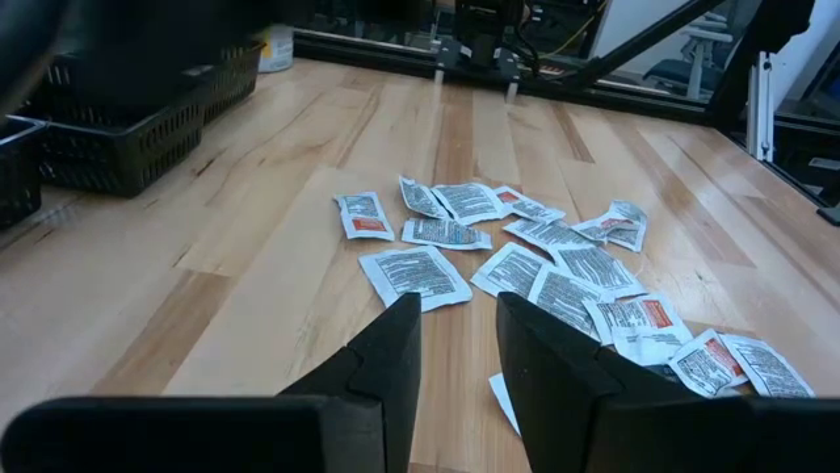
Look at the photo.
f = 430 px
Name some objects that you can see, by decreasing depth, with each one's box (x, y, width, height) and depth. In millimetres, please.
office chair: [644, 0, 117, 100], 2238 mm
white plastic container: [259, 25, 35, 49], 535 mm
black plastic basket: [205, 41, 60, 83], 407 mm
black plastic basket: [18, 56, 189, 141], 248 mm

